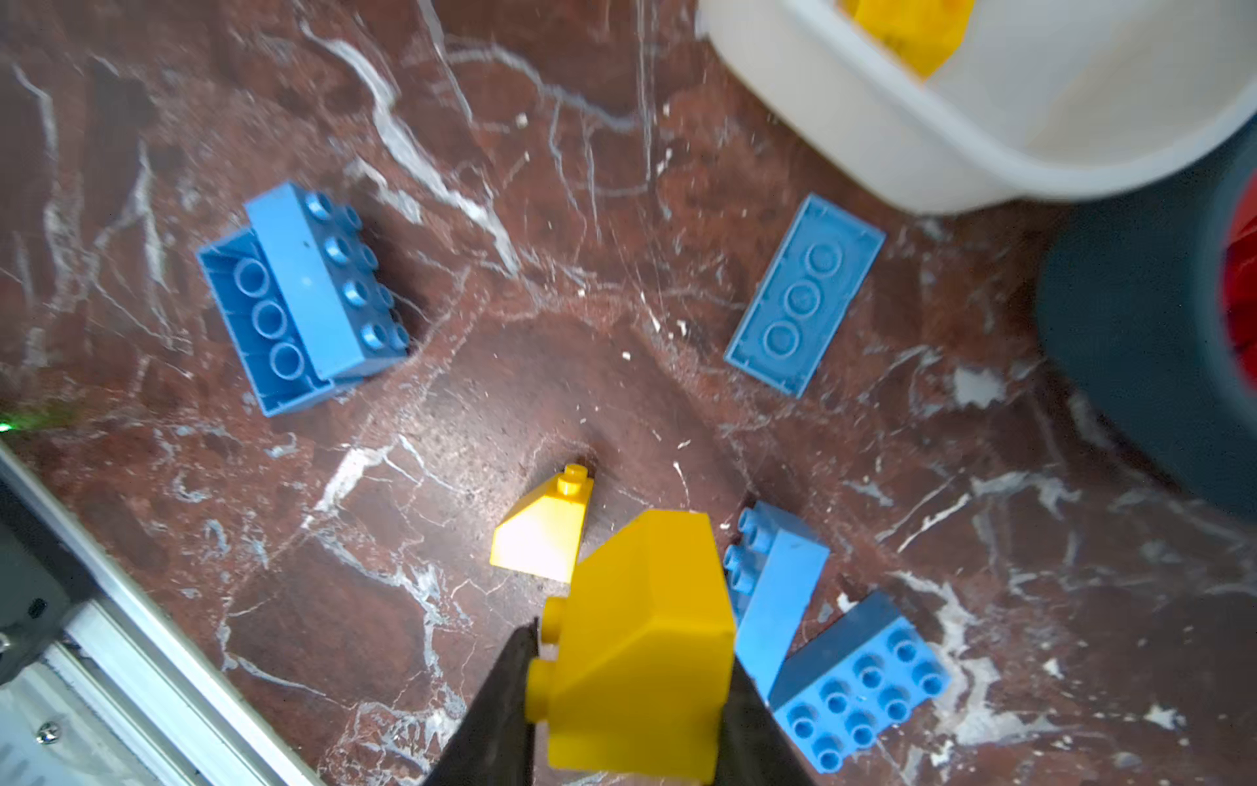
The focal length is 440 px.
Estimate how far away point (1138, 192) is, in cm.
13.1
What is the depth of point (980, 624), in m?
0.189
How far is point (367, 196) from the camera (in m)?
0.186
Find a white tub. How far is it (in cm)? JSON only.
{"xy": [1084, 96], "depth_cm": 15.3}
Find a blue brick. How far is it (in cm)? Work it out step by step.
Pixel: (827, 252)
Opposite edges: (765, 276), (843, 317)
Apparent size = sqrt((843 - 765)^2 + (317 - 276)^2) = 88 px
True size ≈ 3.3 cm
Distance = focal length * true size / apparent size = 440 * 3.3 / 88 = 16.5 cm
